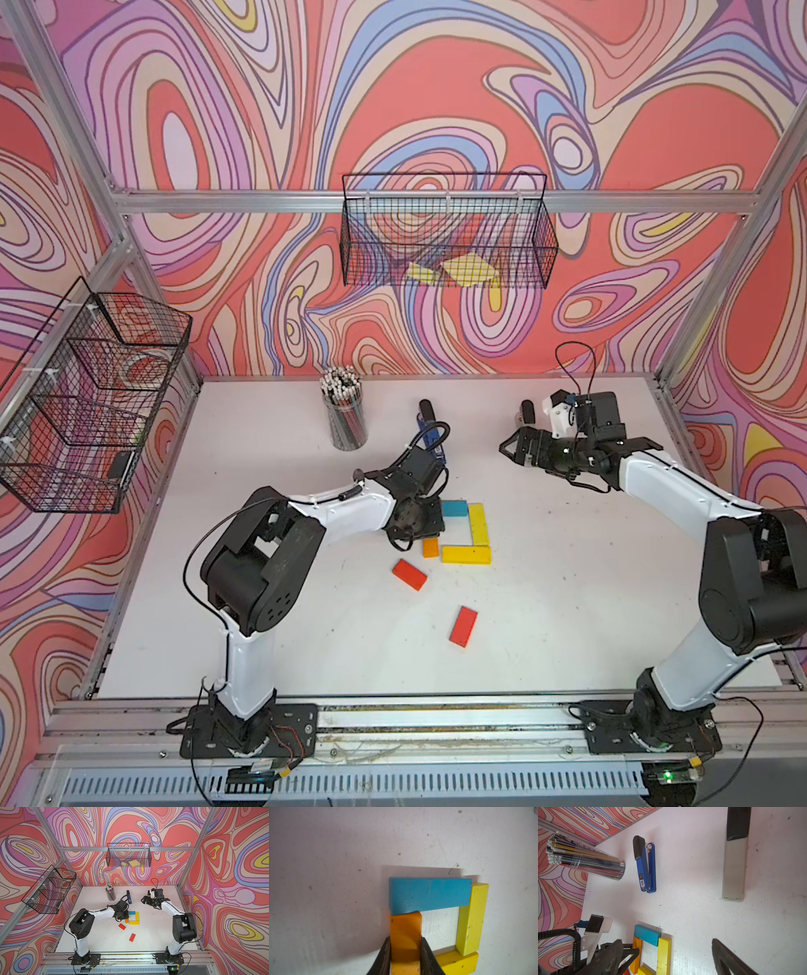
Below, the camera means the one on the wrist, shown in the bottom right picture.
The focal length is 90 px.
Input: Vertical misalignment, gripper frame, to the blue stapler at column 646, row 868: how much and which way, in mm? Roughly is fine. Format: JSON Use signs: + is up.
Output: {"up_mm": 21}
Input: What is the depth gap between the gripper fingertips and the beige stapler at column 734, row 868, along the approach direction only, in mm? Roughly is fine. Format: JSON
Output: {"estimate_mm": 85}
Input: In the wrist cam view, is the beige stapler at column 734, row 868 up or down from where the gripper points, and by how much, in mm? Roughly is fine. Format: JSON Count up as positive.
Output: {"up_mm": 51}
